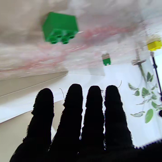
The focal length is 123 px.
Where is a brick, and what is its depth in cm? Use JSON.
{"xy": [59, 27], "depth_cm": 13.0}
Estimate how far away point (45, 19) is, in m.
0.14
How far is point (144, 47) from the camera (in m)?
0.42
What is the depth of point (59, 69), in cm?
48.9
